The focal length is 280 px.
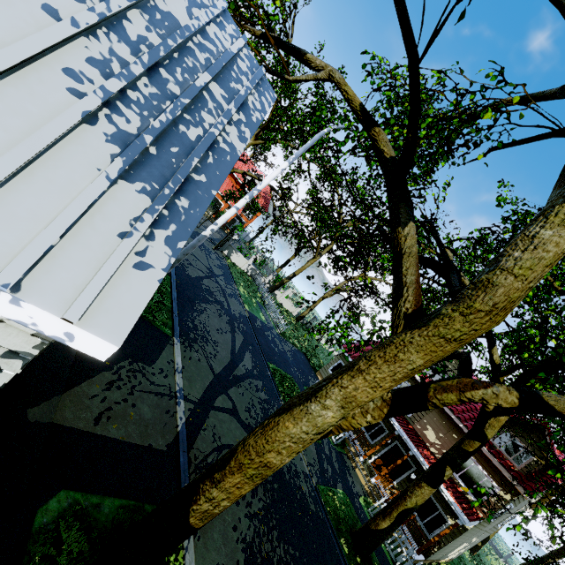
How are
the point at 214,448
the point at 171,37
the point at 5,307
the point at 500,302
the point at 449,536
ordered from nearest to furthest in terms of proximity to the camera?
the point at 5,307 < the point at 500,302 < the point at 171,37 < the point at 214,448 < the point at 449,536

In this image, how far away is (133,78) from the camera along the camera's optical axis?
9.40 feet

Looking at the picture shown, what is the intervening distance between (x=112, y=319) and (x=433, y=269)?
467 cm

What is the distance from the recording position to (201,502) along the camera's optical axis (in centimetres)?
349

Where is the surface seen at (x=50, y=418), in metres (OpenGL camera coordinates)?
(-4.00, -2.35, -4.87)

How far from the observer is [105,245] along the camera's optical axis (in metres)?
2.52

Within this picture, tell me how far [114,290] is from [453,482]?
19309 millimetres

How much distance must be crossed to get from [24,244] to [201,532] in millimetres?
6728

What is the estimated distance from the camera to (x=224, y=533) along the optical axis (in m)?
6.35

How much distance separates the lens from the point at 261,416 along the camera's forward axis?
456 inches

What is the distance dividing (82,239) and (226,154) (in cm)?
222

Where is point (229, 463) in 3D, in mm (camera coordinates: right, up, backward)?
(-657, -2220, -3475)

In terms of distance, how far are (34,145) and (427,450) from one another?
66.5ft

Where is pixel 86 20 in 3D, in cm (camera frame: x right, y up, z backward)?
(-178, 238, -257)

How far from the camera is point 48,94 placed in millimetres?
2312

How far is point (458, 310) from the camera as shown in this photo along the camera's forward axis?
3008 millimetres

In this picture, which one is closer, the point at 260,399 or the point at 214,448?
the point at 214,448

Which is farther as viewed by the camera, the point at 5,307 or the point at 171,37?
the point at 171,37

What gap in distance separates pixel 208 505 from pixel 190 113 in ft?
15.7

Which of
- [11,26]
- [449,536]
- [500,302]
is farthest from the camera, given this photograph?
[449,536]

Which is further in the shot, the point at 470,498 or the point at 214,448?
the point at 470,498

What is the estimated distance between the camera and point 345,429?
3.42 meters

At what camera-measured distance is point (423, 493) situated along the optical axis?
10.4 meters
